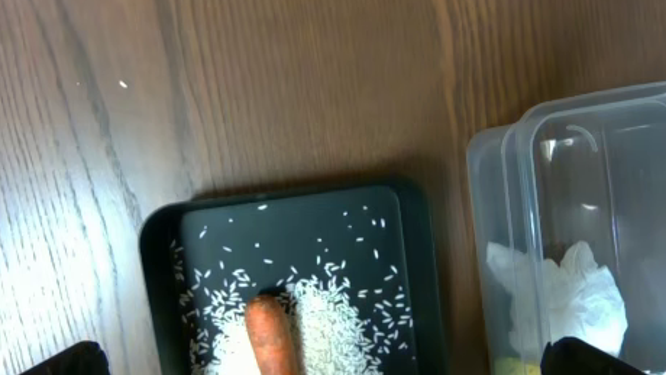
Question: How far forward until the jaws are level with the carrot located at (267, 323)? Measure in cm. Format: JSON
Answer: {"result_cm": 17.8}

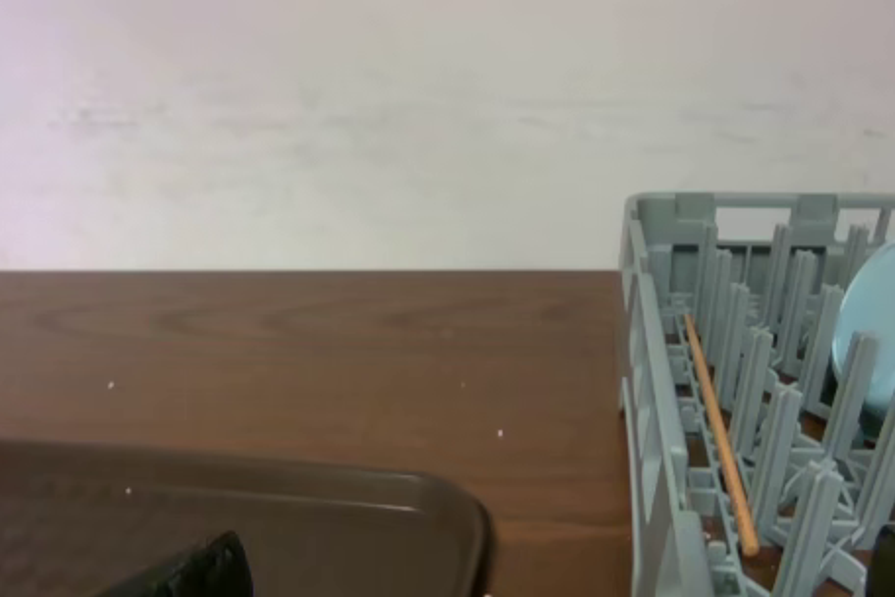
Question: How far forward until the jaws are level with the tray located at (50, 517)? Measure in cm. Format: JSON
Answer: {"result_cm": 19.5}

